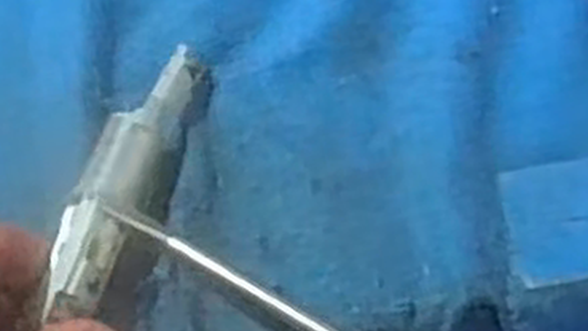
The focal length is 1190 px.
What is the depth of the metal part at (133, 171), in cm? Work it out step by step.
Endpoints: (182, 46), (99, 320)
True span ≈ 9.3 cm
Span in the image = √((182 - 99)² + (320 - 46)²) = 286 px
Depth = focal length × true span / span in the image = 1190 × 9.3 / 286 = 38.7 cm
